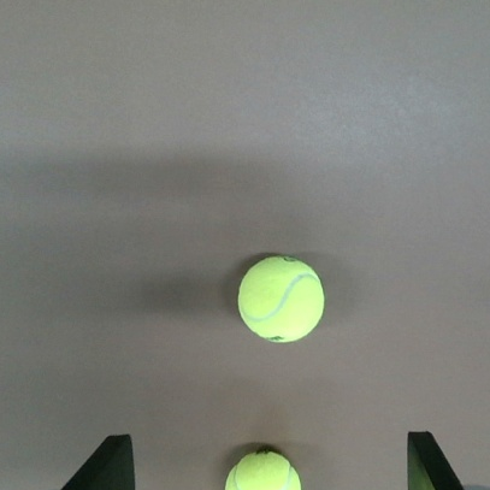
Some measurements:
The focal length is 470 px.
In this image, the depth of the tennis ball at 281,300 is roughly 35.3 centimeters.
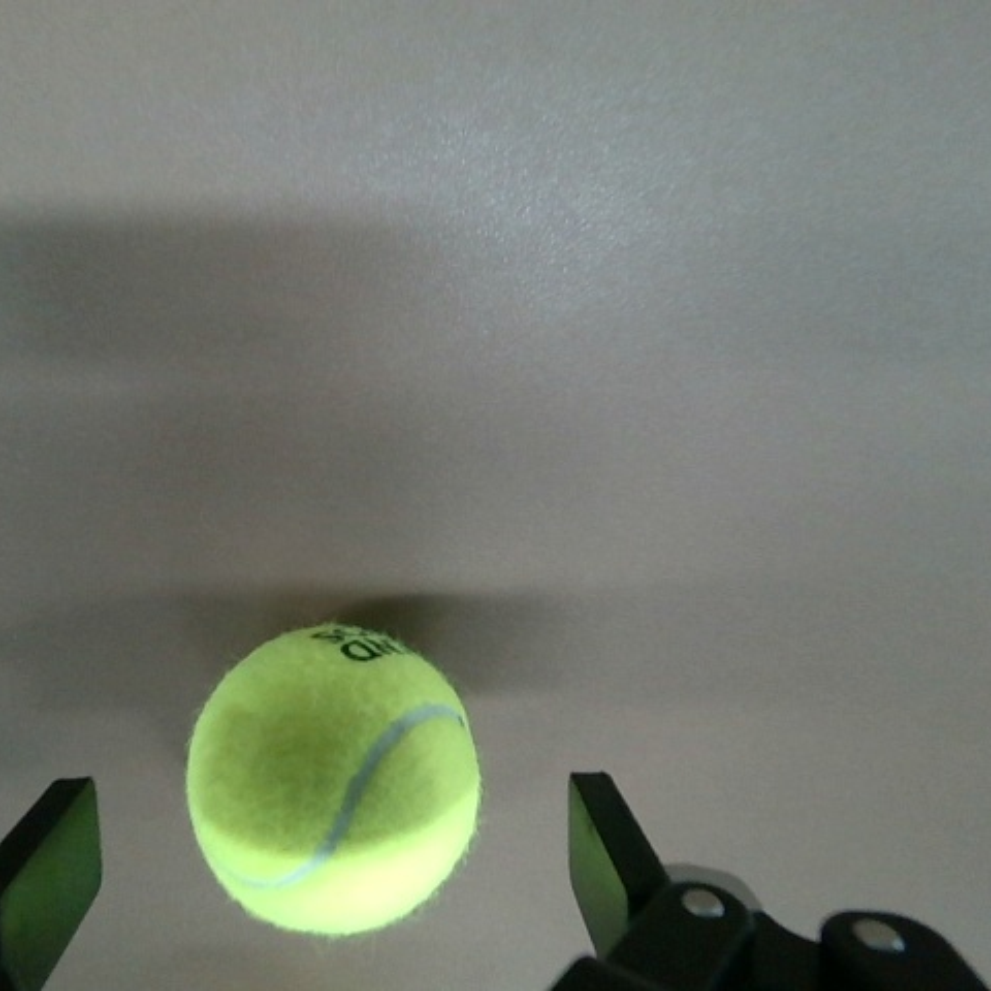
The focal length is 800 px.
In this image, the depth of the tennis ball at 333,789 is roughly 16.6 centimeters.
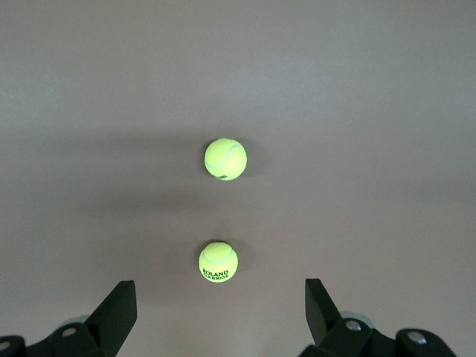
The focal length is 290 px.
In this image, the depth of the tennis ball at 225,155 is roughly 44.7 centimeters.
